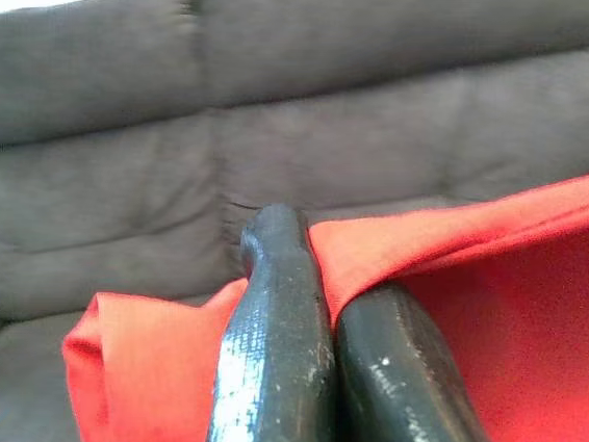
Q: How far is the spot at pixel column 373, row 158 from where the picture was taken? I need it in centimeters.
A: Somewhere near 66.6 cm.
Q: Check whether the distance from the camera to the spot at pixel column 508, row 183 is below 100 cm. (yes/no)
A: yes
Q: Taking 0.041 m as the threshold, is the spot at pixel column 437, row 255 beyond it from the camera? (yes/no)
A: yes
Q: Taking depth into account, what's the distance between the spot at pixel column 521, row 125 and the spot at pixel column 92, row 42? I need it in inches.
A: They're about 26.4 in apart.
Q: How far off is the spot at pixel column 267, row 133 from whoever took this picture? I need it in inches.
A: 27.0 in, roughly.
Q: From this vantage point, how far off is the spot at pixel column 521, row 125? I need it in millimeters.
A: 638 mm, roughly.
